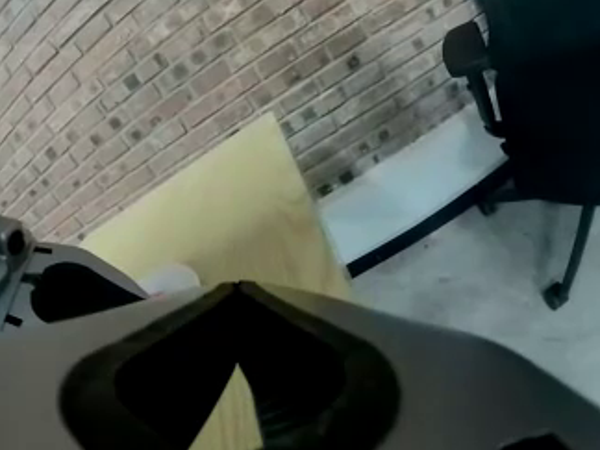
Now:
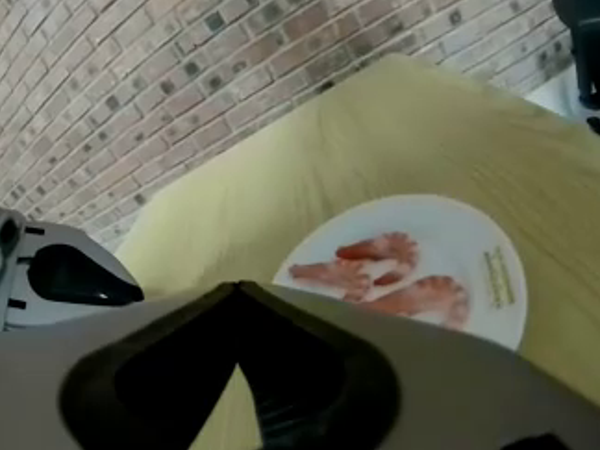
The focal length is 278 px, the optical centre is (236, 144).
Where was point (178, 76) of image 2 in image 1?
[104, 130]
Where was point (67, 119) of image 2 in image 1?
[14, 167]
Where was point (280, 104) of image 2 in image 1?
[195, 151]
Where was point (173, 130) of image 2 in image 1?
[104, 177]
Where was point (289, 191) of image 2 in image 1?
[148, 247]
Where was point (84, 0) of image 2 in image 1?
[21, 64]
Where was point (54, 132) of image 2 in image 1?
[3, 178]
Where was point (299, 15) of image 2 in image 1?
[203, 74]
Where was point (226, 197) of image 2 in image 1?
[119, 246]
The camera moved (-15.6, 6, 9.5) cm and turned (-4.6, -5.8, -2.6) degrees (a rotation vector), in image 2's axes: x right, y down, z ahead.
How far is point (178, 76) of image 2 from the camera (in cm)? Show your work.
Same point in image 1: (104, 130)
Lens distortion: too large to triangulate
Depth by eye ≈ 73.5 cm
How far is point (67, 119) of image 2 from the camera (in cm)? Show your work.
Same point in image 1: (14, 167)
Lens distortion: too large to triangulate
Depth by eye ≈ 83.3 cm
